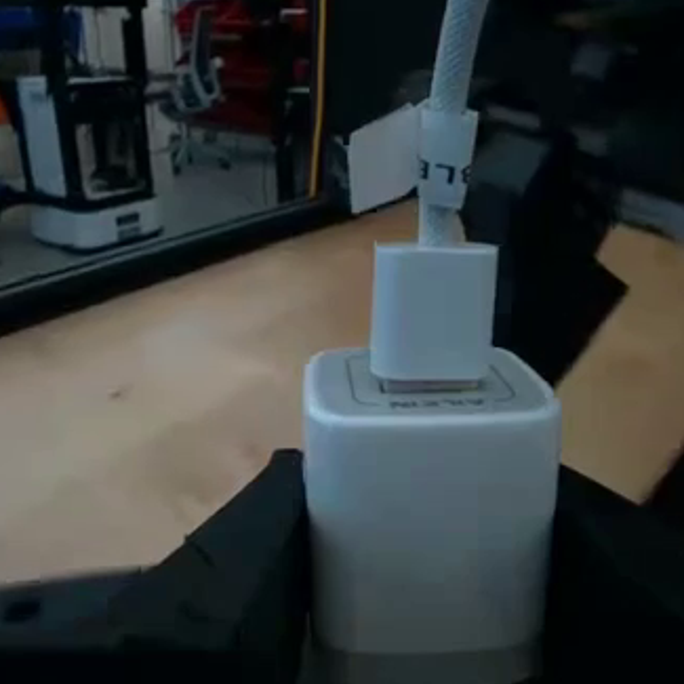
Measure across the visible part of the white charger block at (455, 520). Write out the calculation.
Real span ≈ 2.9 cm
Endpoints: (310, 520), (550, 520)
Apparent span = 550 − 310 = 240 px
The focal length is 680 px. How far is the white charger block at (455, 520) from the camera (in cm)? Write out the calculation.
Distance from the camera = focal length × real span ÷ apparent span = 680 × 2.9 ÷ 240 = 8.2 cm
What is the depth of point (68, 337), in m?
0.33
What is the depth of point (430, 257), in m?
0.09
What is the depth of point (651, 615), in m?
0.07
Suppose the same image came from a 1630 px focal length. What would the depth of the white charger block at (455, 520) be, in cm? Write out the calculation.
Distance from the camera = focal length × real span ÷ apparent span = 1630 × 2.9 ÷ 240 = 19.7 cm
